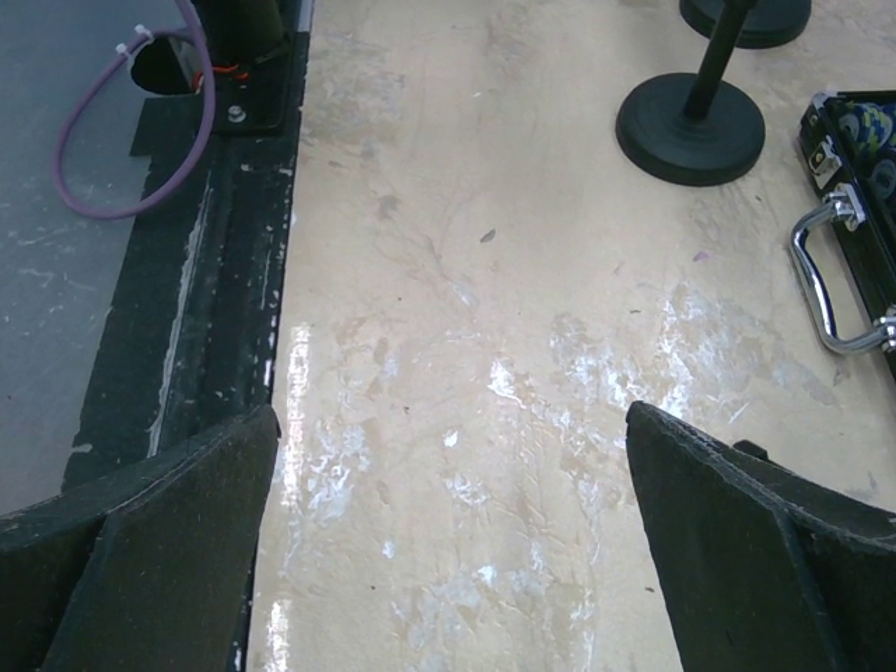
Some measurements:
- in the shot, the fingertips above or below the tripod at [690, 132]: below
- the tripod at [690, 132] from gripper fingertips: 39.2 cm
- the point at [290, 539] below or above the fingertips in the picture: below
